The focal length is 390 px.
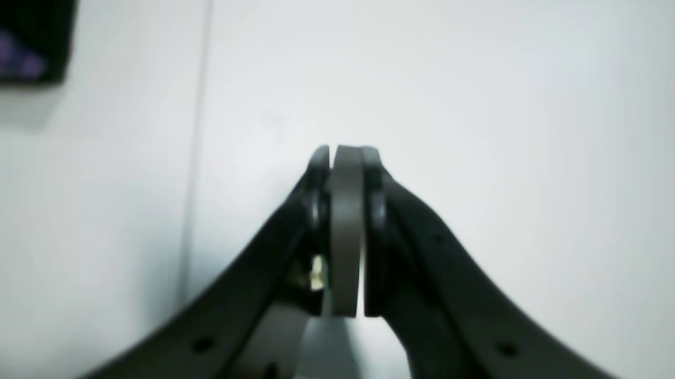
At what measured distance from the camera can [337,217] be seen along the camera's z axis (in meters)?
0.09

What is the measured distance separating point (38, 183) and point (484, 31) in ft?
0.77

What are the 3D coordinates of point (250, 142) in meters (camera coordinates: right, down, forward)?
(-0.040, -0.021, 0.182)

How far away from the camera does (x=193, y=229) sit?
0.548 feet

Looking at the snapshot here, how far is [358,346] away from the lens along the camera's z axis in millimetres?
169

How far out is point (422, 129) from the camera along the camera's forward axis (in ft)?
0.67

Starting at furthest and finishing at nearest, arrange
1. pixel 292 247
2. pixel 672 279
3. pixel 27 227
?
1. pixel 672 279
2. pixel 27 227
3. pixel 292 247

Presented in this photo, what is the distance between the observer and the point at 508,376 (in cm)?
5.0

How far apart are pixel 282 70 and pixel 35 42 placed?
0.10 meters

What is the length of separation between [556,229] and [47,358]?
239 mm

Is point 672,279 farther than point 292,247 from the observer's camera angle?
Yes

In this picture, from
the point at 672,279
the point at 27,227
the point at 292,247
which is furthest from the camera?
the point at 672,279

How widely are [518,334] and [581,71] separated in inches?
9.27

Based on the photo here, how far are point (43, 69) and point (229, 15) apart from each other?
0.08 metres

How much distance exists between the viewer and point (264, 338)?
0.07 m

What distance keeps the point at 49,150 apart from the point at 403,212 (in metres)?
0.15

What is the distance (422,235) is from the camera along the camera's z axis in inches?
3.18

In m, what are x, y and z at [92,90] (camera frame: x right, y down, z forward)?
(-0.106, -0.043, 0.174)

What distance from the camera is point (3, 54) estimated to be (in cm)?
15.9

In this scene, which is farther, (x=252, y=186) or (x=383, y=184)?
(x=252, y=186)

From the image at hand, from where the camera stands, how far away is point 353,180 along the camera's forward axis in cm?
9.5

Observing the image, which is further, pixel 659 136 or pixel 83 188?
pixel 659 136

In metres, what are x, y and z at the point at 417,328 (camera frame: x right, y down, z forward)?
(0.016, 0.028, 0.077)
